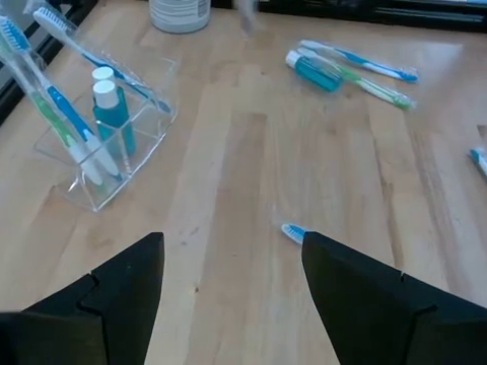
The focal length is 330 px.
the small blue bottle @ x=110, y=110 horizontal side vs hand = Left
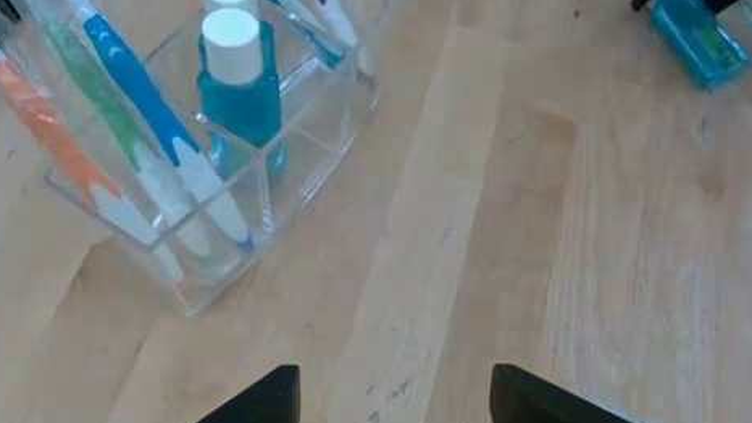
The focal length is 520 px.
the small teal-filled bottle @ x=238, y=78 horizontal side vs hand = Left
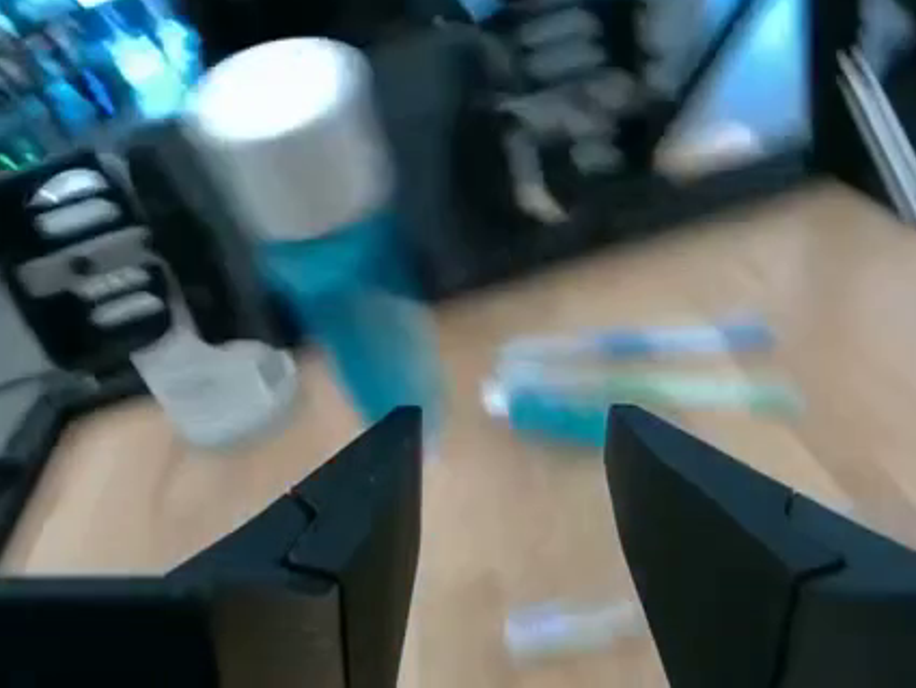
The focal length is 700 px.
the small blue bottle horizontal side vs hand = Left
